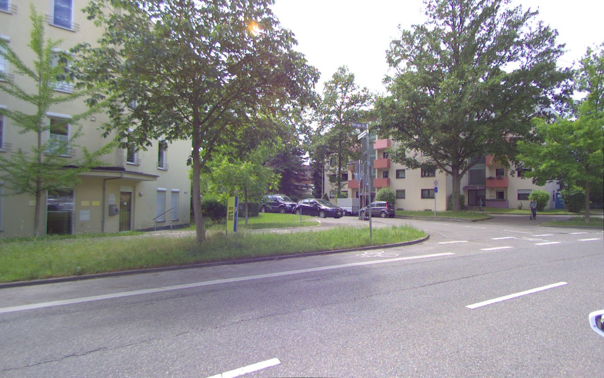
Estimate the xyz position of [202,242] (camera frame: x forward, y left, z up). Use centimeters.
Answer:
(837, 275, -134)

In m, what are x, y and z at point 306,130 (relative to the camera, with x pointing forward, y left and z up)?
(39.80, -0.28, 7.50)

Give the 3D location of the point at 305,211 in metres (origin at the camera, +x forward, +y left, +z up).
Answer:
(23.62, -0.13, -1.49)

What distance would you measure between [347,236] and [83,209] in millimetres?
12931

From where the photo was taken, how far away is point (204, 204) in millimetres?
20947

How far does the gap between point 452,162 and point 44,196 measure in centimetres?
3121

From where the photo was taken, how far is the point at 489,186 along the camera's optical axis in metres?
40.5

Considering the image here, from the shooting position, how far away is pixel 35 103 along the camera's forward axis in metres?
11.2

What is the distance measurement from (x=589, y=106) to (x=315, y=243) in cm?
2215

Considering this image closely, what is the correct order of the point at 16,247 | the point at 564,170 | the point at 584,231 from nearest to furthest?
the point at 16,247
the point at 584,231
the point at 564,170

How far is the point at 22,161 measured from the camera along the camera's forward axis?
11.7m

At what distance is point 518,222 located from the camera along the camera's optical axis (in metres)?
19.9

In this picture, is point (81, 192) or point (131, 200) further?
point (131, 200)

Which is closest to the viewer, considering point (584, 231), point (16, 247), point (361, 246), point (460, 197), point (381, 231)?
point (16, 247)

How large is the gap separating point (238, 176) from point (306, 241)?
634 cm

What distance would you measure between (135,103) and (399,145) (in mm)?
39711

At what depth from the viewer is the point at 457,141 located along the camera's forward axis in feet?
97.2

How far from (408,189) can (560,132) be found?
22.9 metres

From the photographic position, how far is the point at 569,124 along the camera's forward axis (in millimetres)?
19889

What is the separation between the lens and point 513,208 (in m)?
34.7

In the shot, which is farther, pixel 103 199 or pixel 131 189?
pixel 131 189

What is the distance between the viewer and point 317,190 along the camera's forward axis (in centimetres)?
5988

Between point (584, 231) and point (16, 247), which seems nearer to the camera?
point (16, 247)
